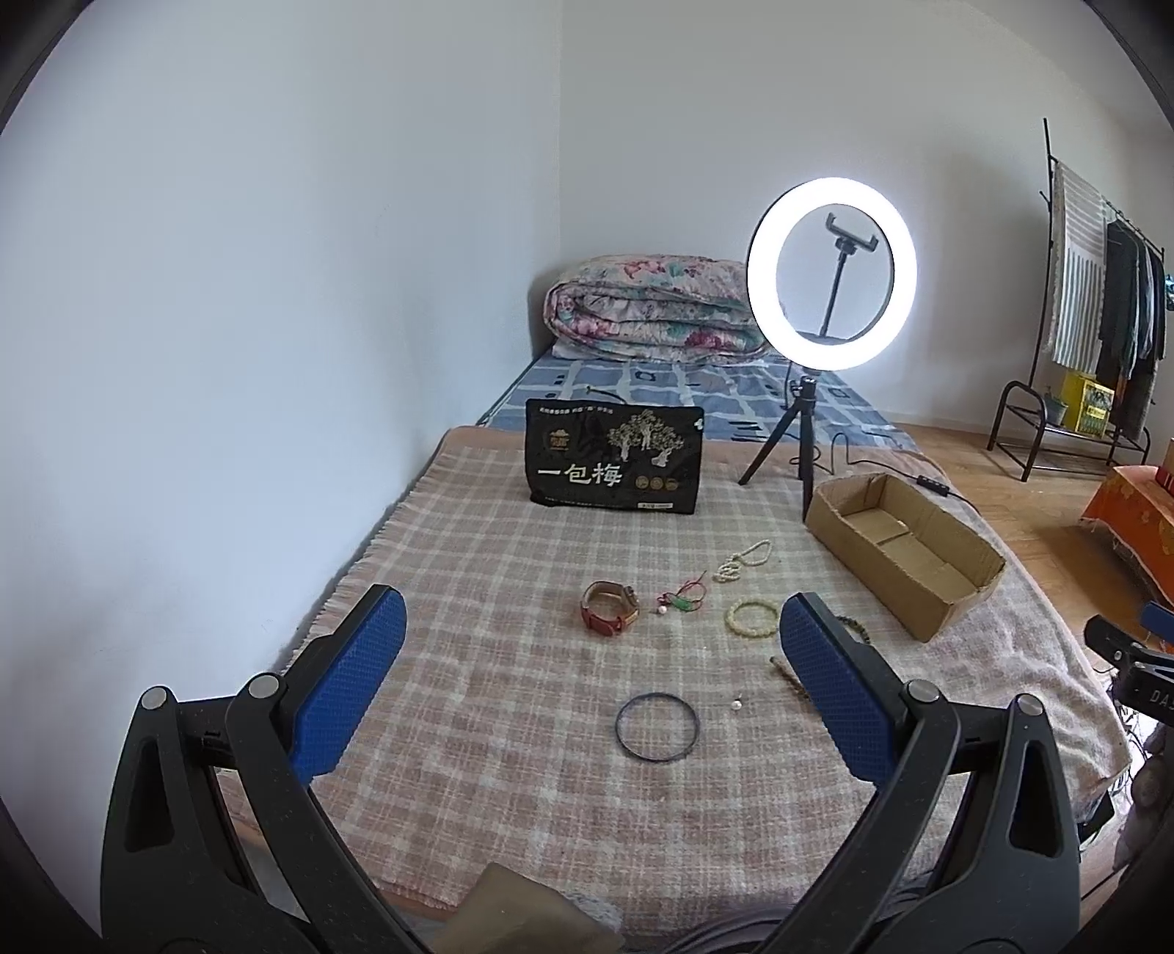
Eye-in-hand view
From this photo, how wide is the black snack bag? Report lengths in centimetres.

About 14 cm.

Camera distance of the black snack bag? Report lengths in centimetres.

About 61 cm.

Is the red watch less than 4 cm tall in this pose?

Yep.

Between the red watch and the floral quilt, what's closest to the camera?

The red watch.

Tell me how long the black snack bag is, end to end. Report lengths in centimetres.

About 24 cm.

